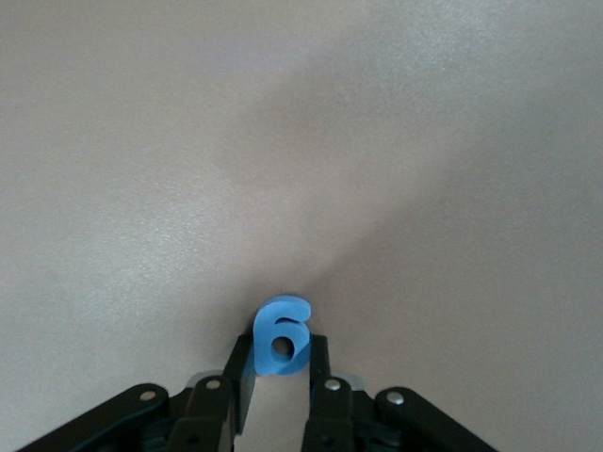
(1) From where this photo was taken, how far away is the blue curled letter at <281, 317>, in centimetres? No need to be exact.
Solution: Around 15 cm.
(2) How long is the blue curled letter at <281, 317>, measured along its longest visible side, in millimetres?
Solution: I'd put the blue curled letter at <281, 317> at 33 mm.
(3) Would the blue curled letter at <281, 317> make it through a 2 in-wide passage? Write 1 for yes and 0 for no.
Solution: 1
